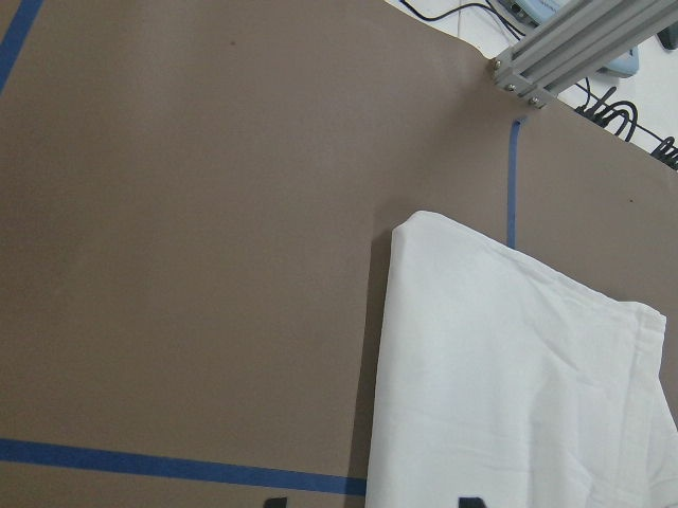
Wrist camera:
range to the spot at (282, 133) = 35.8 centimetres.
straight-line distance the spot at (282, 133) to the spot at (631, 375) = 39.8 centimetres.
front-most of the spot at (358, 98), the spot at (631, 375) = The spot at (358, 98).
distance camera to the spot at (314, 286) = 33.8 centimetres.
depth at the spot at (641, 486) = 43.8 centimetres.
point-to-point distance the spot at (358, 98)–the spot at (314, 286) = 16.5 centimetres.
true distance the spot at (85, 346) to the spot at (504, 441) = 30.2 centimetres.
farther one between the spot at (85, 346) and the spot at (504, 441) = The spot at (504, 441).
